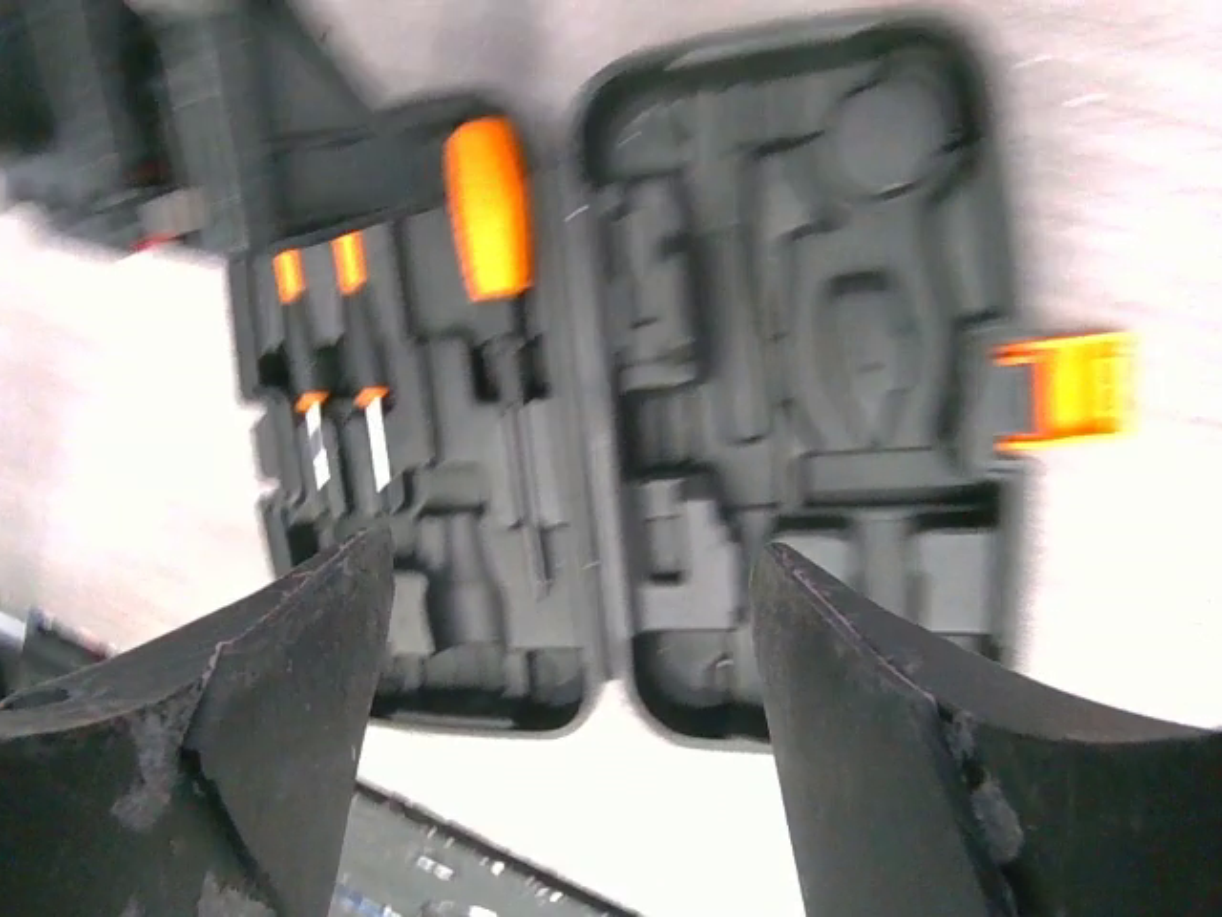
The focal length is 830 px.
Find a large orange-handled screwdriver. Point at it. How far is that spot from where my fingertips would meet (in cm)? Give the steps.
Where the fingertips would meet: at (568, 555), depth ≈ 14.9 cm
Large orange-handled screwdriver: at (487, 199), depth ≈ 30.3 cm
Forward = object depth - fingertip depth = 30.3 - 14.9 = 15.4 cm
Right of the fingertips ≈ -3.3 cm
Down from the fingertips ≈ -11.3 cm
Straight-line distance = sqrt(forward^2 + right^2 + down^2) = sqrt(15.4^2 + (-3.3)^2 + (-11.3)^2) = 19.4 cm
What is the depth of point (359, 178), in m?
0.226
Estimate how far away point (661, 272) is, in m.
0.308
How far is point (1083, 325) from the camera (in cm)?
28.3
